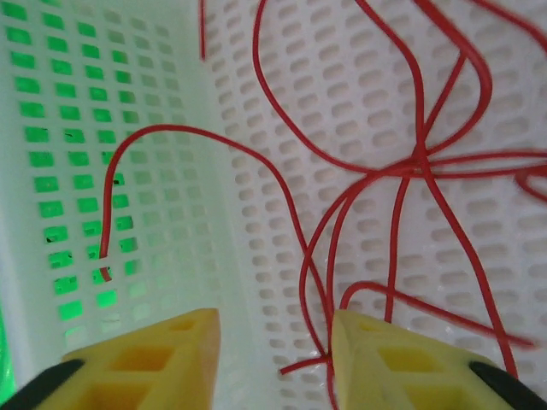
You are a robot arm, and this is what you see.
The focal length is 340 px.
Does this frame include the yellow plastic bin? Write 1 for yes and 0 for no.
0
What distance is the white perforated plastic basket seen at (190, 98) from the robot's fingertips (centimetres)?
Approximately 14 cm
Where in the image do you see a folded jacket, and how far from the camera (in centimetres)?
No folded jacket in view, so I can't say.
